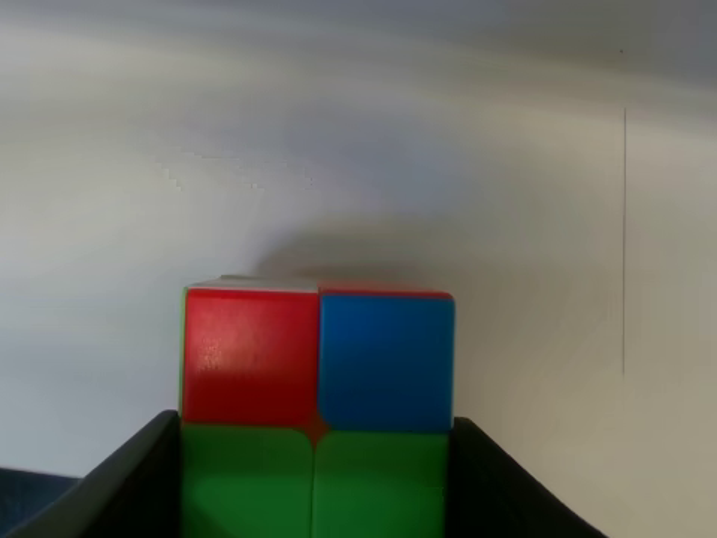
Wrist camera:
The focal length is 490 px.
Let me know the depth of the white shelf located at [511, 180]. -> 177 mm.
Let me know the depth of point [525, 163]. -> 179 mm.
Let me know the depth of point [378, 395]. -> 87 mm.
Let me know the depth of point [407, 117]. -> 175 mm.
